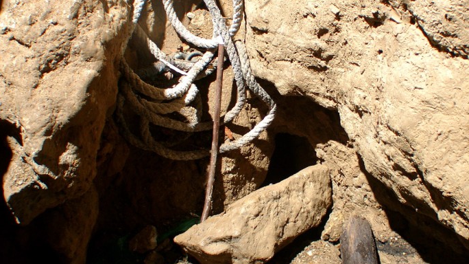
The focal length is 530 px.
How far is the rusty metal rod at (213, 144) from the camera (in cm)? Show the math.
Endpoints: (223, 45), (206, 219)
Physical size ≈ 27.4 cm
Size in the image = √((223 - 206)² + (219 - 45)²) = 175 px
Distance from the camera = focal length × physical size / size in the image = 530 × 27.4 / 175 = 83.0 cm
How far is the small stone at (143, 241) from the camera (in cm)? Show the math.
Endpoints: (129, 242), (157, 241)
Physical size ≈ 4.6 cm
Size in the image = √((157 - 129)² + (242 - 241)²) = 28 px
Distance from the camera = focal length × physical size / size in the image = 530 × 4.6 / 28 = 87.1 cm
